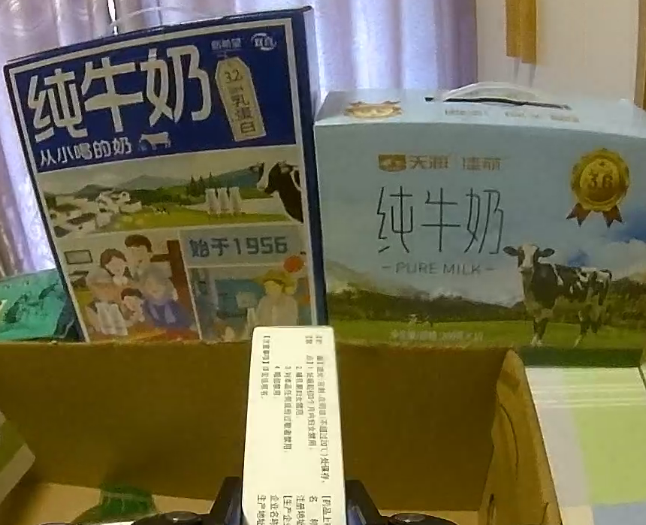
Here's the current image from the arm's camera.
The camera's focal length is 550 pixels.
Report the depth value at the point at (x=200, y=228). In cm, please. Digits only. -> 42.0
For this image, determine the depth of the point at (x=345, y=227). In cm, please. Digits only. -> 40.8
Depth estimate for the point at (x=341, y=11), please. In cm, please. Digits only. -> 121.3
